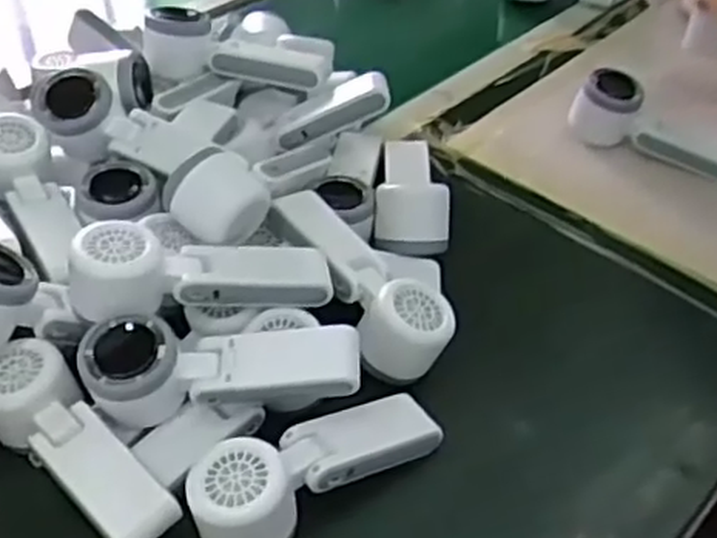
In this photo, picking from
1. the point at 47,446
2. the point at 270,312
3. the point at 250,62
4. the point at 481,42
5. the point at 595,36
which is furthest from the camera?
the point at 481,42

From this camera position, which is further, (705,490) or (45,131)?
(45,131)

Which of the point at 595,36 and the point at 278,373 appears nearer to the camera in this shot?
the point at 278,373

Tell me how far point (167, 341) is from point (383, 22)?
2.691ft

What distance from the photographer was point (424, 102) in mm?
858

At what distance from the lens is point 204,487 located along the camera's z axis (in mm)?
483

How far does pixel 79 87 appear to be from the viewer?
659 mm

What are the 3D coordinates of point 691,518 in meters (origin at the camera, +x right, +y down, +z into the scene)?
(0.205, 0.154, 0.530)

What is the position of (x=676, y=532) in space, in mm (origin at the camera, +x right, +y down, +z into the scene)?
(194, 161, 524)

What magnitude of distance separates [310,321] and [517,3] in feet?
2.13

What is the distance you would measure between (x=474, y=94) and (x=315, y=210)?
0.31 metres

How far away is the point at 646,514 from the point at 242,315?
0.949ft

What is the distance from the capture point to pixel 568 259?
29.15 inches

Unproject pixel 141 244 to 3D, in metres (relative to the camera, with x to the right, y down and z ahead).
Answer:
(-0.138, -0.016, 0.551)

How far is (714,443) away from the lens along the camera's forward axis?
0.58 meters

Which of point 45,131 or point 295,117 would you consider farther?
point 295,117

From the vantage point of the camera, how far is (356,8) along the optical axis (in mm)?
1230

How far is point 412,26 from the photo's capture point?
3.964ft

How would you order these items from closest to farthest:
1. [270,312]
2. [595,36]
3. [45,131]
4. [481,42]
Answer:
1. [270,312]
2. [45,131]
3. [595,36]
4. [481,42]

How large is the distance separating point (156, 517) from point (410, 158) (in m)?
0.41

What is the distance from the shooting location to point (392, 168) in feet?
2.50

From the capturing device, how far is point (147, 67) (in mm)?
750

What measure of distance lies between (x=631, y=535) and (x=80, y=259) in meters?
0.38
